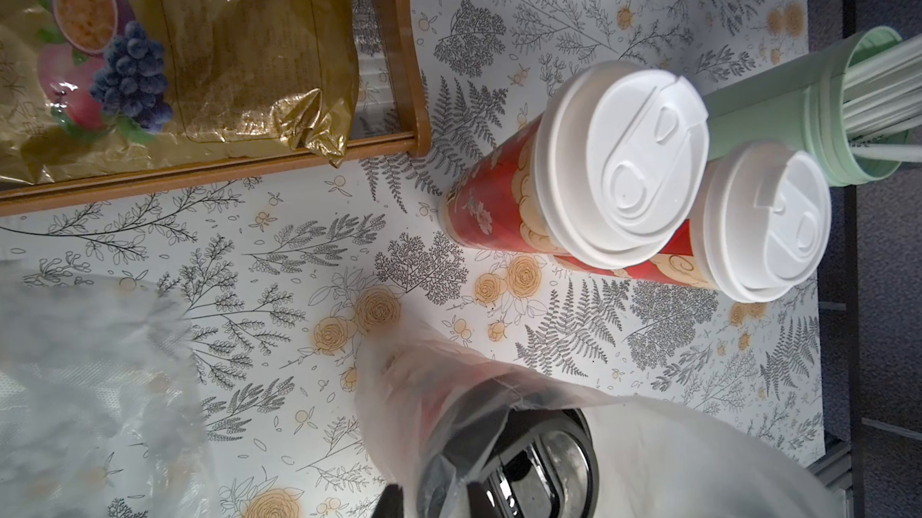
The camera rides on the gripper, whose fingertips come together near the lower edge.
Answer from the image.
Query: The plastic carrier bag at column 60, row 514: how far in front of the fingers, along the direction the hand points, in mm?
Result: I'd say 92 millimeters.
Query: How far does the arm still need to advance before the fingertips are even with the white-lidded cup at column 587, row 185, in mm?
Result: 92 millimeters or so.
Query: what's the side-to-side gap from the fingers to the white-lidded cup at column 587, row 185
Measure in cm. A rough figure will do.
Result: That's 7 centimeters right.
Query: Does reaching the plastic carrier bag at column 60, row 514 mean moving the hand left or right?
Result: Should be left.
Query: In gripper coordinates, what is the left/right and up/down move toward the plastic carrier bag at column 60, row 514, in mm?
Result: Move 244 millimeters left and 144 millimeters down.
